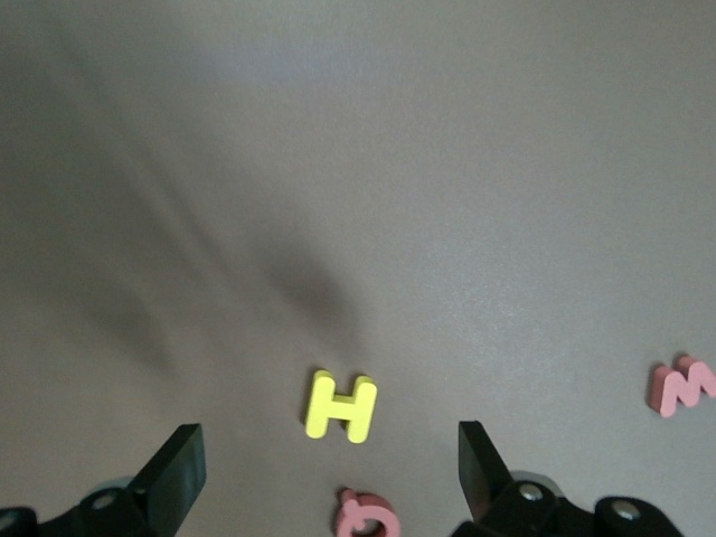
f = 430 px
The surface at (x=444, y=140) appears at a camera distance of 0.20 m.
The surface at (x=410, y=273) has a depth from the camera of 0.21 m.
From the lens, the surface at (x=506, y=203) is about 0.21 m away.
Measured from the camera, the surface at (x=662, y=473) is 0.25 m away.
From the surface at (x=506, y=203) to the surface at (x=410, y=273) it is 0.06 m.
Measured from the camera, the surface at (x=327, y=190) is 0.20 m away.
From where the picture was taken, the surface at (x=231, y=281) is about 0.20 m away.
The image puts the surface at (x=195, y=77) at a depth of 0.18 m.
